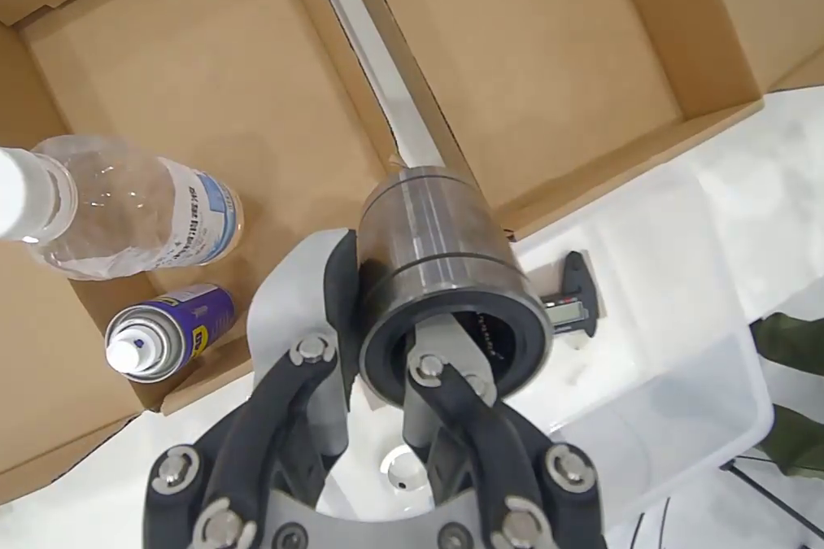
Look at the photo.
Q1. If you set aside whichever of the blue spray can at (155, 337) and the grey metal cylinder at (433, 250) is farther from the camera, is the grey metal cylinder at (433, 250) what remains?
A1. yes

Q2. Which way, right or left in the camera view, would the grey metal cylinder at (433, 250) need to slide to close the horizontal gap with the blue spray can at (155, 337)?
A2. left

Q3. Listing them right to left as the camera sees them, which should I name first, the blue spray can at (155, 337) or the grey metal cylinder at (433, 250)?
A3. the grey metal cylinder

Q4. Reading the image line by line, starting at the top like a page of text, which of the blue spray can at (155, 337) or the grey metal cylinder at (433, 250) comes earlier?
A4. the grey metal cylinder

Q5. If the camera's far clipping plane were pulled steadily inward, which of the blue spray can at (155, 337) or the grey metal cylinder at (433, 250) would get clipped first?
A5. the blue spray can

